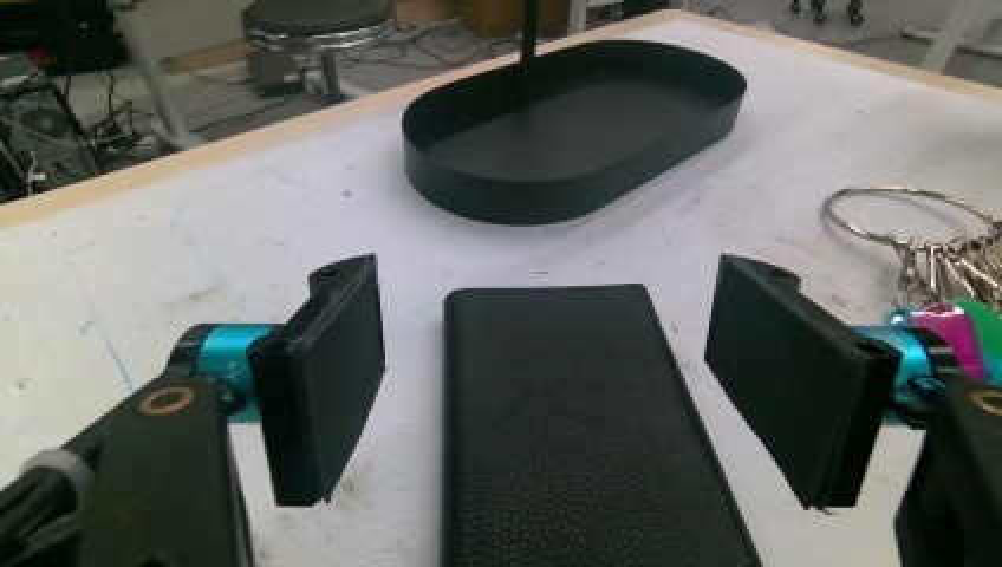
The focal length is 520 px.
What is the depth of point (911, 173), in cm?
35.9
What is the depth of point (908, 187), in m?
0.338
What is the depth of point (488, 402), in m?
0.188
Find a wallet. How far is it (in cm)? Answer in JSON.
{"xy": [587, 483], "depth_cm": 16.5}
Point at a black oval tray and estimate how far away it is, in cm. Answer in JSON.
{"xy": [544, 135], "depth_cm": 39.0}
